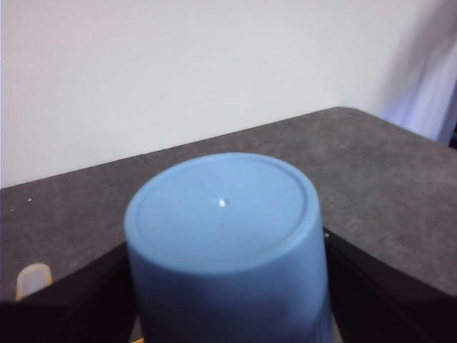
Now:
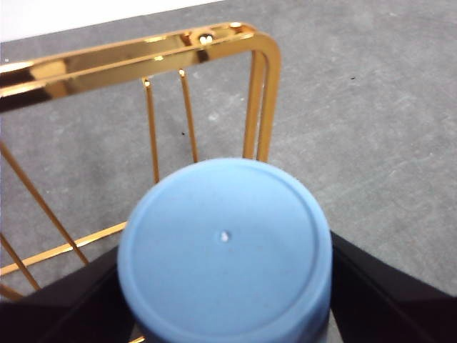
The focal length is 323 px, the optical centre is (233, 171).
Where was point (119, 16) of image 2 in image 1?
[125, 156]
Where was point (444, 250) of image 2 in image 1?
out of view
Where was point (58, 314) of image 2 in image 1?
on the gripper
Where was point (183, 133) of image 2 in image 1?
hidden
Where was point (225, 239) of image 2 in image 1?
moved
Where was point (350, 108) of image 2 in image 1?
hidden
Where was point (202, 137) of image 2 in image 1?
hidden
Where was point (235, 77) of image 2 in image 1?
hidden
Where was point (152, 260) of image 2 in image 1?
moved
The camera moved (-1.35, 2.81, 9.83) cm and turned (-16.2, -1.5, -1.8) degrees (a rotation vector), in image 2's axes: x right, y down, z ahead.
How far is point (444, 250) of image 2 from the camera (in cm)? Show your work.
In image 1: out of view, so can't triangulate
Depth ≈ 25.8 cm
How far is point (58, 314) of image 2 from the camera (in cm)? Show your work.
In image 1: it moves with the camera, so can't triangulate
Depth ≈ 7.2 cm
